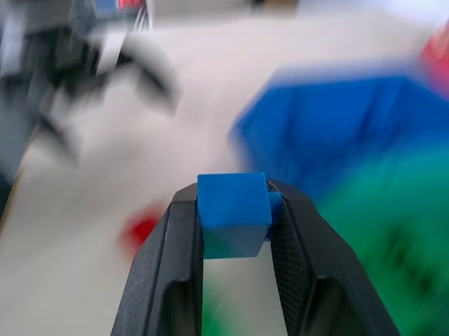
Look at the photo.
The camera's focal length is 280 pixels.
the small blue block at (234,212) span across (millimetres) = 20
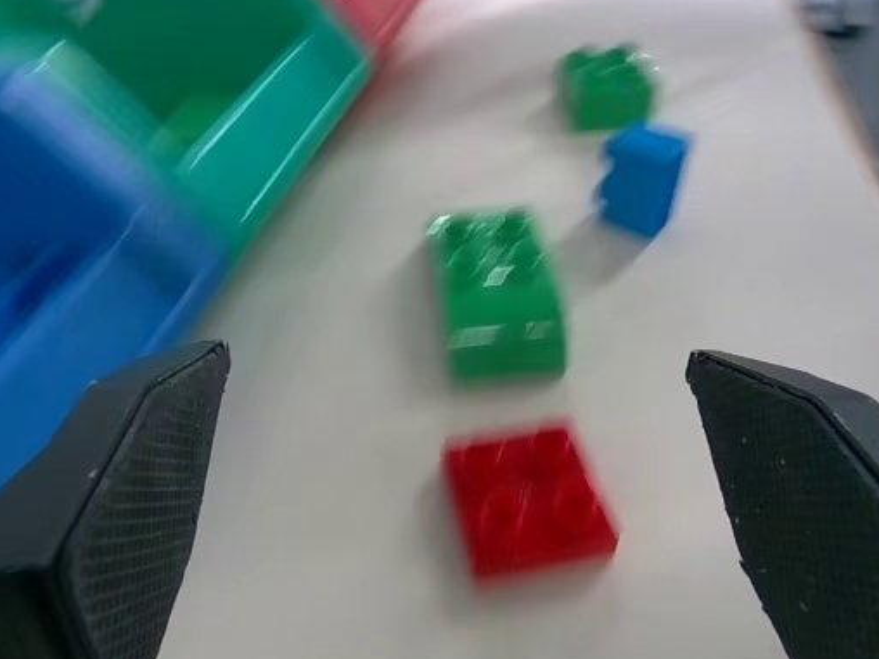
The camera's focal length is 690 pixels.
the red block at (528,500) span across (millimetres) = 31
